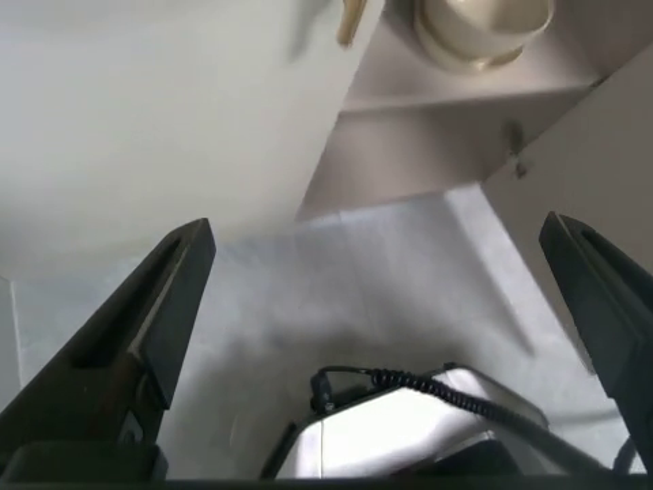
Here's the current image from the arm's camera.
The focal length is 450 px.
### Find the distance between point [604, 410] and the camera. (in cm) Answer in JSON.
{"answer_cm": 88.1}

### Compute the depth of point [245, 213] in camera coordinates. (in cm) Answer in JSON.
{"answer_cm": 56.9}

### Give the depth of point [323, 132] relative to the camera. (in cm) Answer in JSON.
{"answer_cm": 43.4}

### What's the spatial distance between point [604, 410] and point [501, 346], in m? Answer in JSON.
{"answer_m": 0.266}

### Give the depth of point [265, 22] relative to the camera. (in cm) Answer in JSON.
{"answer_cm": 27.3}

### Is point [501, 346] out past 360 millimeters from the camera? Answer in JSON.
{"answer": true}

